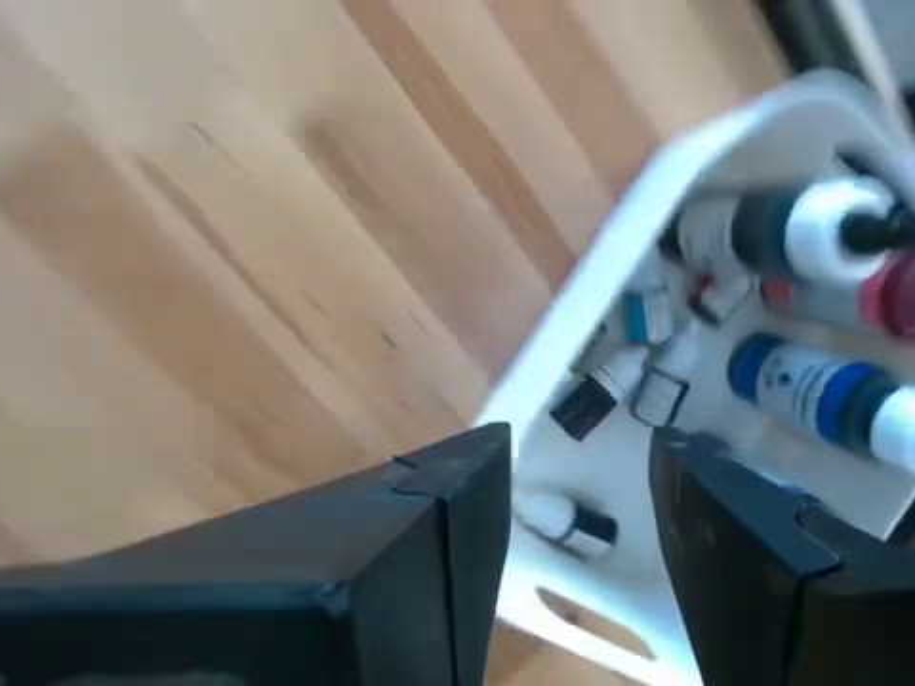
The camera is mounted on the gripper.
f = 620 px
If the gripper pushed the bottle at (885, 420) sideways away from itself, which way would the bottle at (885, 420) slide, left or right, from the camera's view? Right
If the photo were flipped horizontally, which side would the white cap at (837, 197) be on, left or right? Left
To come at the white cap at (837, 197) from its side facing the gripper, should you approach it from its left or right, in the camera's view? Left
